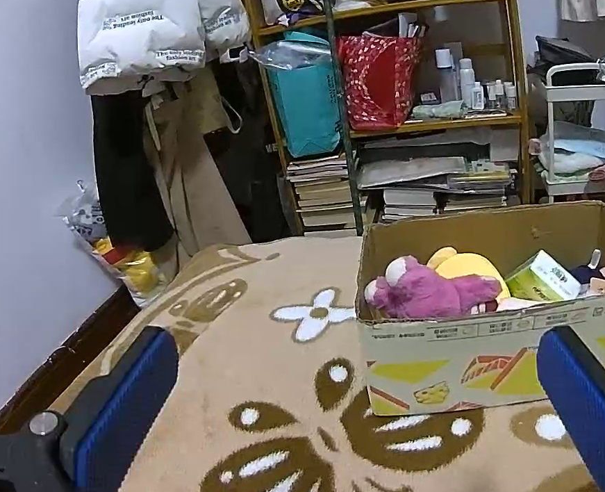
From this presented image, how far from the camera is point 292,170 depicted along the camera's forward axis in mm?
1185

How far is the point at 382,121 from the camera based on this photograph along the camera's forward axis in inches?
42.40

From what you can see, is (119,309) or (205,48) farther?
(119,309)

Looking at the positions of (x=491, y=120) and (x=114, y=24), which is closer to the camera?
(x=114, y=24)

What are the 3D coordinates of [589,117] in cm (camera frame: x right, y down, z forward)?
(79.8, -35.1, 96.4)

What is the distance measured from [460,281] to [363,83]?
0.856m

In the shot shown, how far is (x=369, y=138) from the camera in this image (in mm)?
1157

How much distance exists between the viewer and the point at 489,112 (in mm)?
1015

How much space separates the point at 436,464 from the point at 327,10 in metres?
1.018

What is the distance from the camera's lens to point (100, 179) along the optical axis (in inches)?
42.55

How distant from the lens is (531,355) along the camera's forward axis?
0.276 metres

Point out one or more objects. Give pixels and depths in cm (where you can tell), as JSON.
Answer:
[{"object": "pink plush toy", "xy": [431, 292], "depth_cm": 29.5}, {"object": "box", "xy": [510, 351], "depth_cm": 27.6}, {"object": "yellow plush toy", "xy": [469, 267]}, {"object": "green packet", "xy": [545, 276], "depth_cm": 32.3}, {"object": "shelf", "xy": [387, 7], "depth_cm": 92.2}]

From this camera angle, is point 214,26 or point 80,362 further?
point 80,362

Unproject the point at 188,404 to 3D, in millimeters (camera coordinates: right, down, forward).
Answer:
(-114, 155, 392)

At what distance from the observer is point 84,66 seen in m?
0.775

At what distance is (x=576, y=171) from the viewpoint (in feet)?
2.791

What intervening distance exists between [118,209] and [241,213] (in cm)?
38.3

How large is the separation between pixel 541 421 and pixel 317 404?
0.633 ft
